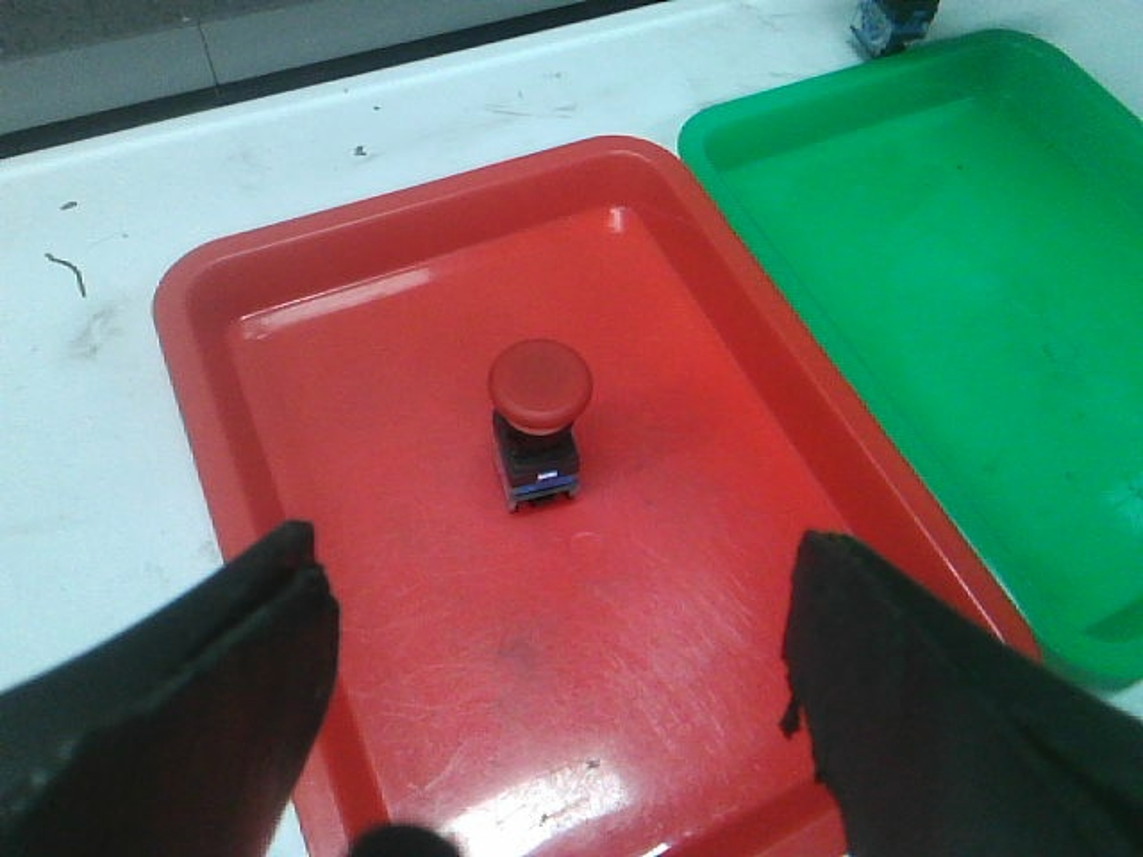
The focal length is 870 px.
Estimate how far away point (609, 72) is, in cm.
53.5
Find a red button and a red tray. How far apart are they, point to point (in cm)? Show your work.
Red button: pixel (538, 379), depth ≈ 31.5 cm
Red tray: pixel (561, 686), depth ≈ 32.9 cm
Difference in the image plane ≈ 11.5 cm
Depth difference = 32.9 − 31.5 = 1.4 cm
Distance = √(difference in the image plane² + depth difference²) = √(11.5² + 1.4²) = 11.6 cm
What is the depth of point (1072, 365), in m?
0.43
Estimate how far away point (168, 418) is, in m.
0.39
